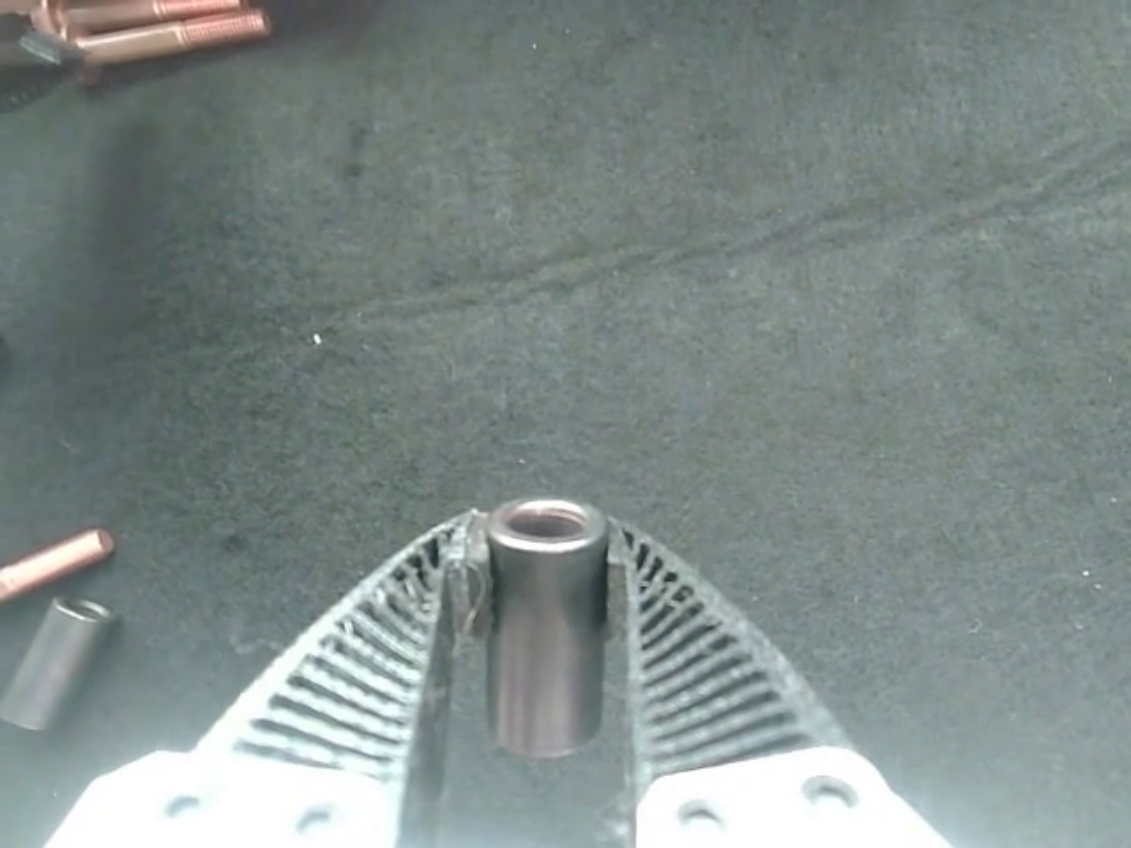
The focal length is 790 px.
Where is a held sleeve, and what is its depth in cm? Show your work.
Pixel: (545, 656)
Opposite edges: (547, 500), (547, 757)
Size in the image = 757 - 500 = 257 px
Real size ≈ 4.1 cm
Depth = focal length × real size / size in the image = 790 × 4.1 / 257 = 12.6 cm
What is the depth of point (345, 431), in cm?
23.9
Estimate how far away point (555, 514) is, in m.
0.132
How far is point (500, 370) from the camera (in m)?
0.236
